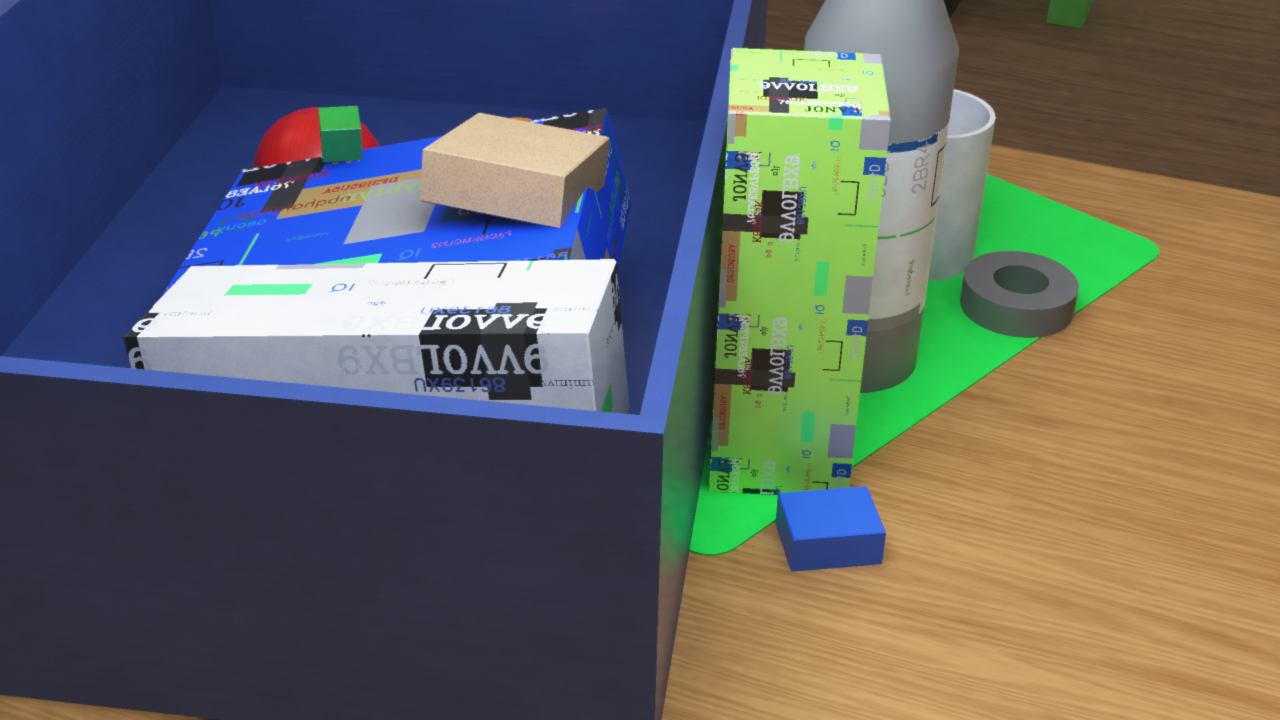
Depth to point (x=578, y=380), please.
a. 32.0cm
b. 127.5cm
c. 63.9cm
c.
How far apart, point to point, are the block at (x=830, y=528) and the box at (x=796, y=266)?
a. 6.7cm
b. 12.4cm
b.
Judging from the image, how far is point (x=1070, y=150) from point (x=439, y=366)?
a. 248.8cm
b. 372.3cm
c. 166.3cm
a.
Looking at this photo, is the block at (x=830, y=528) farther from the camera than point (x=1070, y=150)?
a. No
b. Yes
a.
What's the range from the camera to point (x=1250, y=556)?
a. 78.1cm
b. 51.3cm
a.
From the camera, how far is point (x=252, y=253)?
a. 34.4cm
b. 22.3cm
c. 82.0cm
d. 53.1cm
c.
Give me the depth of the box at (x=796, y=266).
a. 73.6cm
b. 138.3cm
a.
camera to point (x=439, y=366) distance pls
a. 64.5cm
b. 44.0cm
a.
